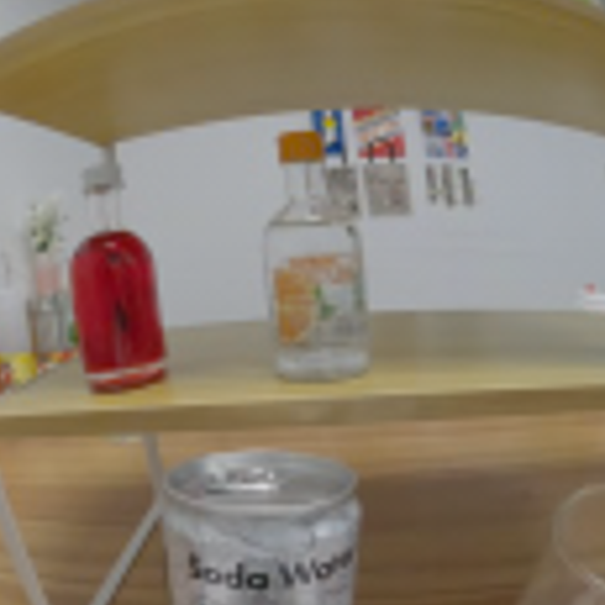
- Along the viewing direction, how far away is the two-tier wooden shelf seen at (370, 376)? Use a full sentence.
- The distance from the camera to the two-tier wooden shelf seen at (370, 376) is 18 centimeters.
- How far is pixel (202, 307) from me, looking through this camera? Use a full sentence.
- The distance between the lens and pixel (202, 307) is 203 centimeters.
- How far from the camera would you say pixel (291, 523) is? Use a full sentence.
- The camera sees pixel (291, 523) at a depth of 9 centimeters.
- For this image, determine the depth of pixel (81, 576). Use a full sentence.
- From the viewpoint of this photo, pixel (81, 576) is 26 centimeters away.
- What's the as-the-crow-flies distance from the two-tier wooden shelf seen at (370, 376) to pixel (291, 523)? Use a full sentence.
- From the two-tier wooden shelf seen at (370, 376) to pixel (291, 523) it is 10 centimeters.
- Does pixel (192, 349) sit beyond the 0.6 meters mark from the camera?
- no
